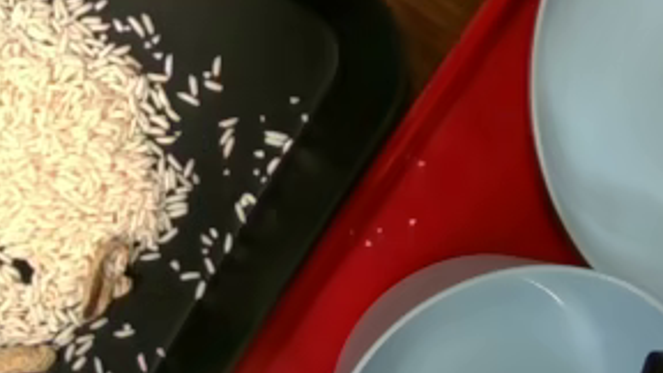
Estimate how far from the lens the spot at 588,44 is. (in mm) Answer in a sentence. The spot at 588,44 lies at roughly 241 mm from the camera.
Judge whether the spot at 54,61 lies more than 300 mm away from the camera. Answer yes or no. no
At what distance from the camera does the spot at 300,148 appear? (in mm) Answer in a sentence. The picture puts the spot at 300,148 at a depth of 236 mm.
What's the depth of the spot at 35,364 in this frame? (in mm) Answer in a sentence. The distance from the camera to the spot at 35,364 is 233 mm.
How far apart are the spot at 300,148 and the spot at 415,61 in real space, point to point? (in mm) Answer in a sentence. Measured point to point, the spot at 300,148 and the spot at 415,61 are 47 mm apart.
